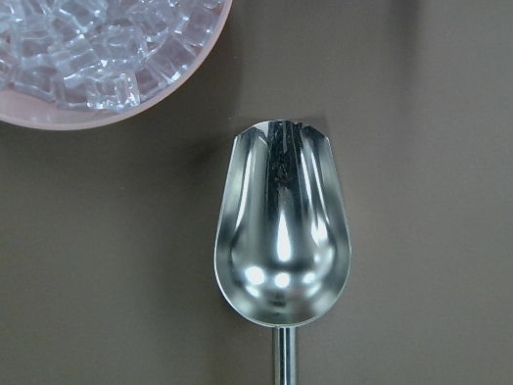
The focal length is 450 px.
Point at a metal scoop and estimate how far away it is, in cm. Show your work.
Position in the image: (283, 248)
Opposite edges: (215, 243), (349, 261)
Apparent size = √((349 - 215)² + (261 - 243)²) = 135 px
Physical size ≈ 9.7 cm
Depth = focal length × physical size / apparent size = 450 × 9.7 / 135 = 32.3 cm
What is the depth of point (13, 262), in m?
0.351
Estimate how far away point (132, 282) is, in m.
0.358
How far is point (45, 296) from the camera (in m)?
0.355
